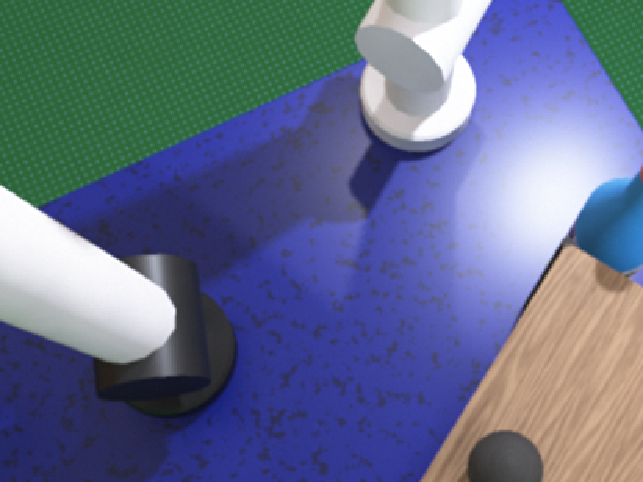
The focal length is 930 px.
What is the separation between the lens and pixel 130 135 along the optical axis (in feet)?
6.796

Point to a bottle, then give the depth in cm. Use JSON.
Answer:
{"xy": [629, 215], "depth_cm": 74.9}

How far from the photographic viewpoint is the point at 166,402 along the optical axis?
92.0cm

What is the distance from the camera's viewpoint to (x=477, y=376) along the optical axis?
945 mm

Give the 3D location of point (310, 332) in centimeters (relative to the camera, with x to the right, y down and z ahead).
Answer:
(-1.1, 9.5, 97.0)

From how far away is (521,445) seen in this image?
65.9 centimetres

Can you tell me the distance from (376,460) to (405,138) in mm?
340

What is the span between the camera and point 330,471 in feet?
3.028

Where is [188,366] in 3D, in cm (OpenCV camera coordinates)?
(-11.6, 11.0, 82.2)

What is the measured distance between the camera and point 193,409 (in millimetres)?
926

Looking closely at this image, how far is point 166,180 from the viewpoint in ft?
3.392

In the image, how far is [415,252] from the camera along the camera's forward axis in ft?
3.255
